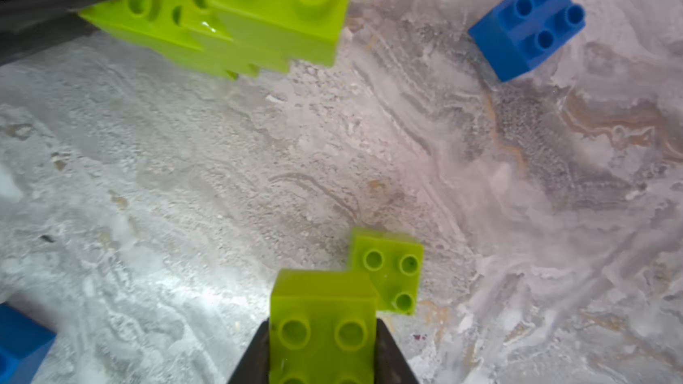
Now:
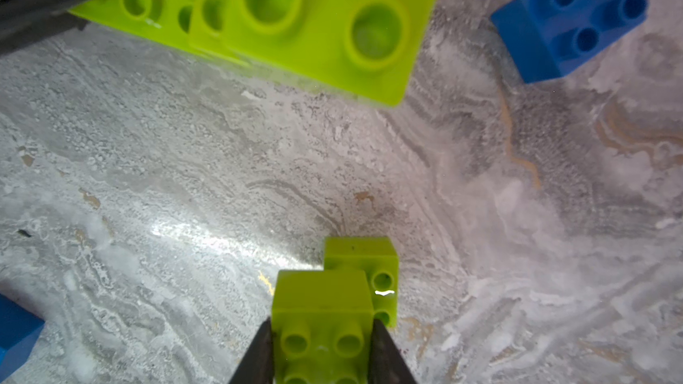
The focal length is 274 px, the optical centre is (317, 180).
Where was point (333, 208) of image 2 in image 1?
[349, 197]
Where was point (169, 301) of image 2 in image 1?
[191, 301]
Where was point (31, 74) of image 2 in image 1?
[73, 86]
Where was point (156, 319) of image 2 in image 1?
[176, 322]
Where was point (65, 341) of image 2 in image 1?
[76, 355]
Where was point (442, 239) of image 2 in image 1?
[448, 221]
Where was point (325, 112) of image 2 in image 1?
[339, 111]
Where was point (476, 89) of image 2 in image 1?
[464, 88]
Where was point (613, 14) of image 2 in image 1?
[561, 21]
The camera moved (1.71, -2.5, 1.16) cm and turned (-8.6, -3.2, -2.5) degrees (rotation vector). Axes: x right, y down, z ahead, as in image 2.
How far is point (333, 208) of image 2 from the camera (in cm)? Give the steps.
In image 1: (349, 197)
Lens distortion: small
Corrected for the turn = (349, 197) rotated by (8.6, 3.2, 2.5) degrees = (365, 157)
Disparity in y = 157 − 208 = -51 px
Pixels from centre = 157 − 180 = -23 px
Depth = (focal length × move down − pixels from centre × move ahead) ÷ disparity = (274 × (-2.5) − (-23) × 1.16) ÷ (-51) = (-685 − (-26.68)) ÷ (-51) = -658.32 ÷ (-51) = 12.9 cm
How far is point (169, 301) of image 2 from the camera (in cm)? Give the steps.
In image 1: (191, 301)
Lens distortion: small, but non-square pixels can throw off triangulation
Estimated depth ≈ 14.4 cm
